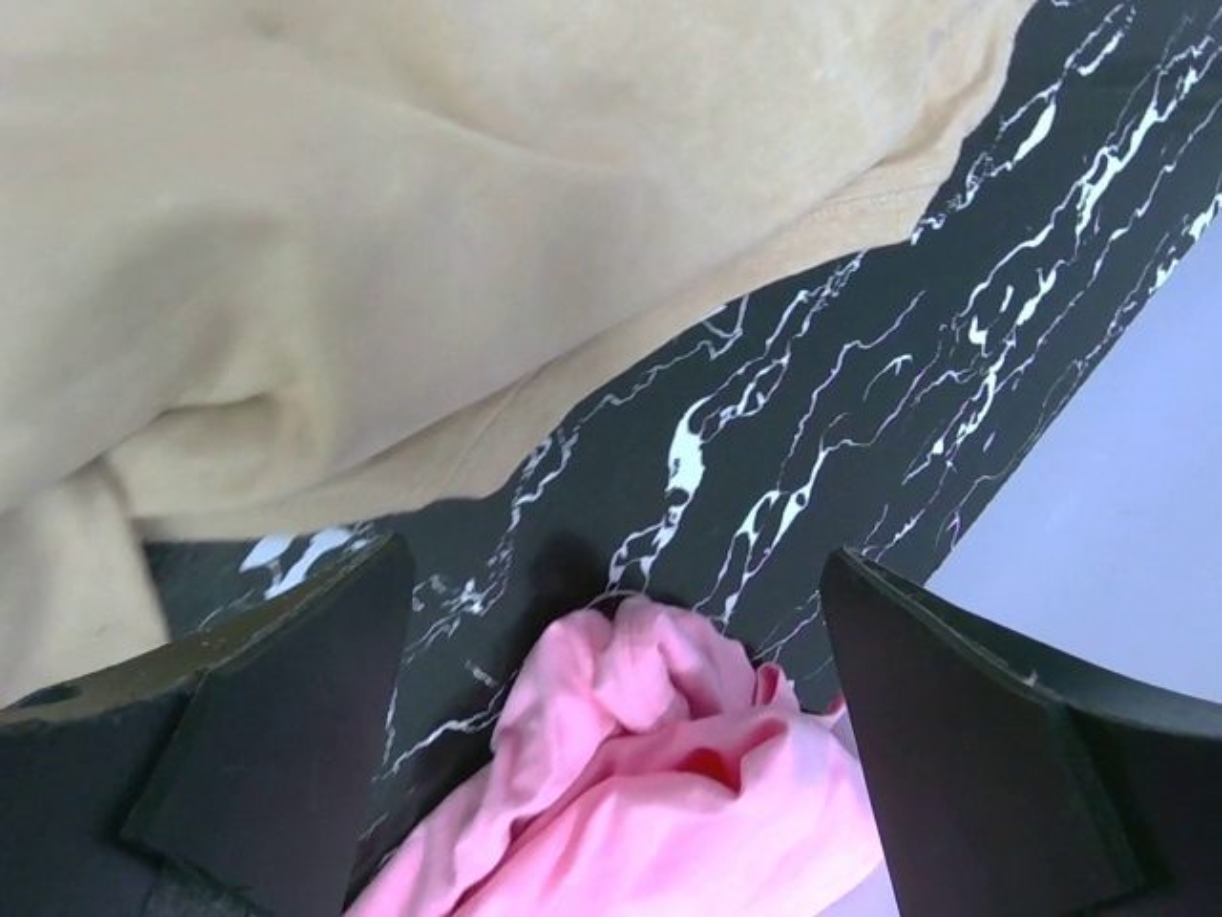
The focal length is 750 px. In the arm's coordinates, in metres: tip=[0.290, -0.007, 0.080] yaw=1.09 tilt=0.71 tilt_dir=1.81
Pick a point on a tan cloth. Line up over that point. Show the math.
Tan cloth: at (329, 247)
Going straight down, the gripper lands at: (477, 456)
Error right in the picture ≈ -0.035 m
Error up in the picture ≈ 0.060 m
Picture right, in the arm's axes = (cos(yaw), sin(yaw)) = (cos(1.09), sin(1.09)) = (0.462, 0.887)
Picture up, in the arm's axes = (-sin(yaw), cos(yaw)) = (-0.887, 0.462)
Move = error right × picture right + error up × picture up = -0.035 × (0.462, 0.887) + 0.060 × (-0.887, 0.462) = (-0.069, -0.003) m
Target = tip + move = (0.290, -0.007) + (-0.069, -0.003) = (0.221, -0.010) m
Length of the move = √((-0.069)² + (-0.003)²) = 0.069 m
Lined up before the move (within 0.02 m)? 0.069 ≥ 0.02, so no
